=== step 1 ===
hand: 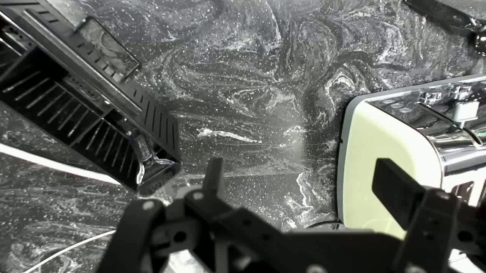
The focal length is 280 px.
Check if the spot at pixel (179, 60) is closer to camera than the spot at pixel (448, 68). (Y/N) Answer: Y
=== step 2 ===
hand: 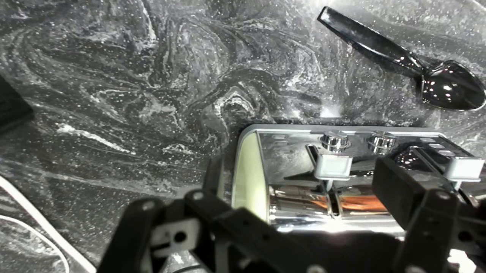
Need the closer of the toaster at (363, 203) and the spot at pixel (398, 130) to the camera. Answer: the toaster at (363, 203)
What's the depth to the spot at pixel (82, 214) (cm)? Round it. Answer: 41 centimetres
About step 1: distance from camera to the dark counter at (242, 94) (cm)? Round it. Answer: 40 centimetres
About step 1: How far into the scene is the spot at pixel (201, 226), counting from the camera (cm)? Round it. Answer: 11 centimetres
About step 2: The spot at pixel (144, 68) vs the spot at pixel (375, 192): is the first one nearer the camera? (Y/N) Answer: N
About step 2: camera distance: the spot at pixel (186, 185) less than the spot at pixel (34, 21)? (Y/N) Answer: N
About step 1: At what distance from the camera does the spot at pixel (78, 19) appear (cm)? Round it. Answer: 31 centimetres
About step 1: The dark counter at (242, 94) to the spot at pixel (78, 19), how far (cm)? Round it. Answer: 22 centimetres
